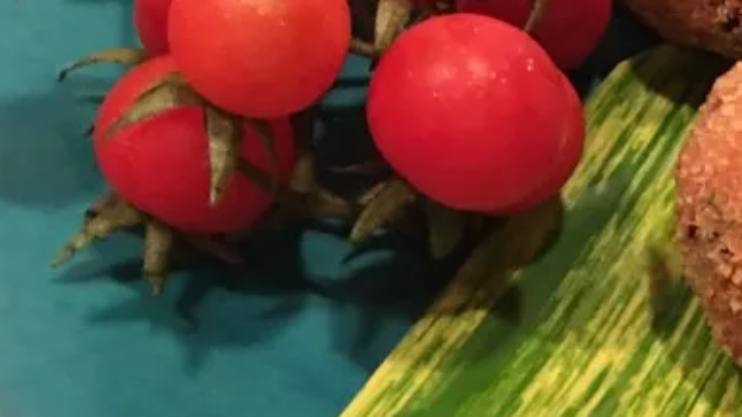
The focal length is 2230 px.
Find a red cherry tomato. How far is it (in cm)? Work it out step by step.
Pixel: (473, 112)
Edges: (376, 62), (573, 165)
Span in pixels = sqrt((573 - 376)^2 + (165 - 62)^2) = 222 px
Real span ≈ 2.6 cm
Depth = focal length * real span / span in pixels = 2230 * 2.6 / 222 = 26.1 cm
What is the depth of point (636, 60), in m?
0.321
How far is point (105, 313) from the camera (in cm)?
27.1
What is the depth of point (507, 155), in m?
0.265
